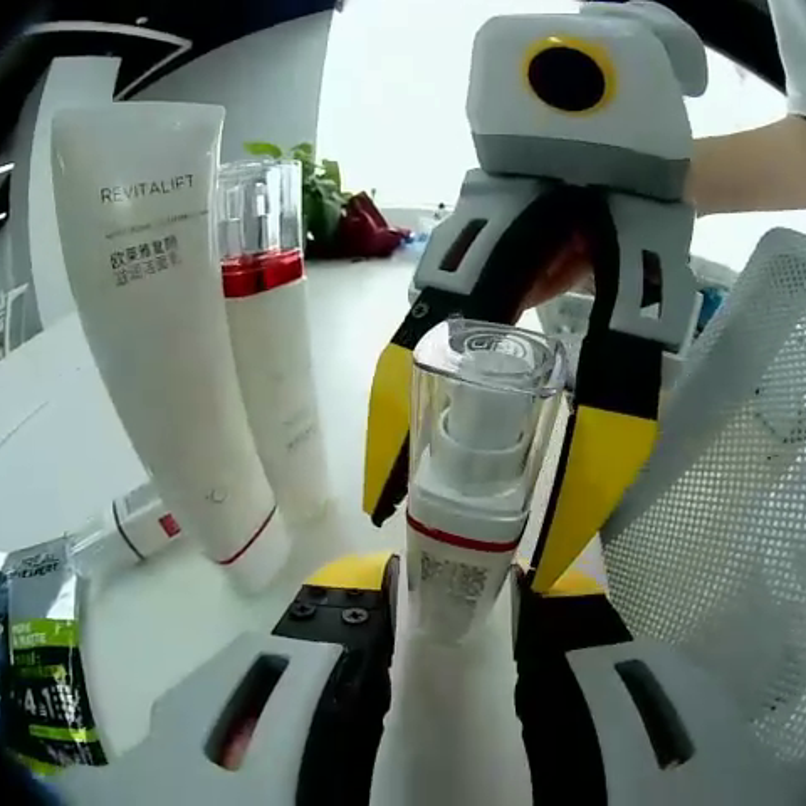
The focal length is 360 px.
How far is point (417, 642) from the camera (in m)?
0.12
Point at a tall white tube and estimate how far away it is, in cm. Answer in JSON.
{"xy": [167, 319], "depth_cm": 7.3}
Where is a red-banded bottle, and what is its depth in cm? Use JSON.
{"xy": [271, 336], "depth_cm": 11.7}
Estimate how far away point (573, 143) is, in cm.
8.6
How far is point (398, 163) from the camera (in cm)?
190.2
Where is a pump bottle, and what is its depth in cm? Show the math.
Position in the image: (465, 487)
Edges: (409, 478), (533, 486)
Size in the image = sqrt((533 - 409)^2 + (486 - 478)^2) = 124 px
True size: about 2.6 cm
Depth = focal length * true size / size in the image = 360 * 2.6 / 124 = 7.5 cm
